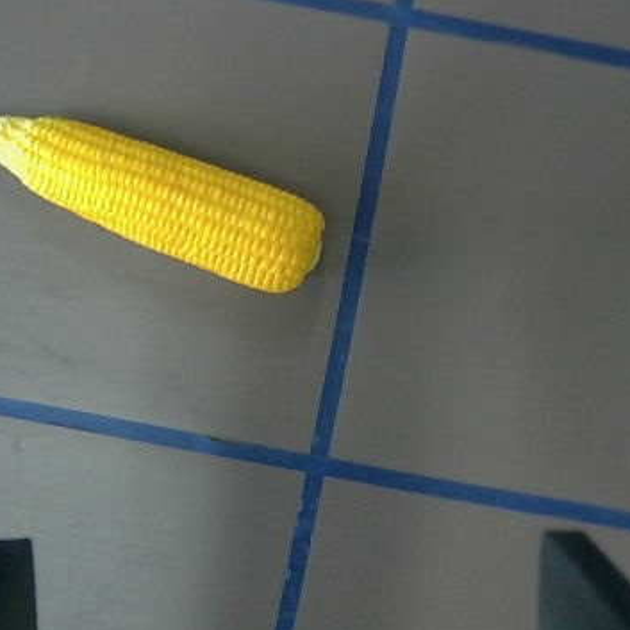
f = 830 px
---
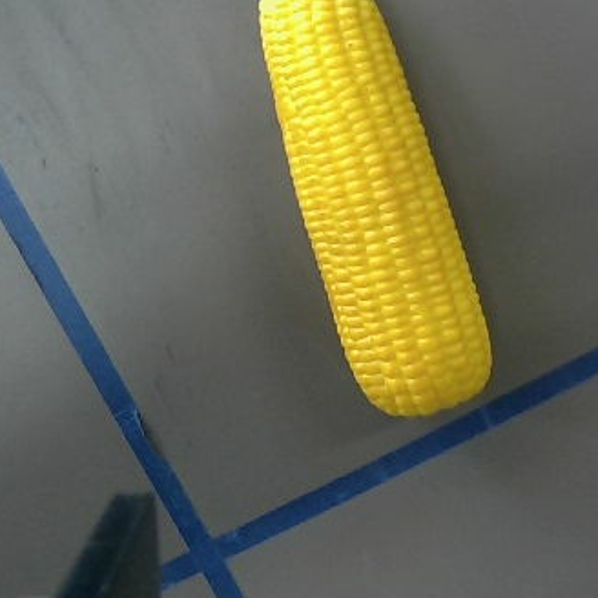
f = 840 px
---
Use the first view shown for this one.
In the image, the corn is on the left.
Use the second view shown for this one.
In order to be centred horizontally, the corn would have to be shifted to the left.
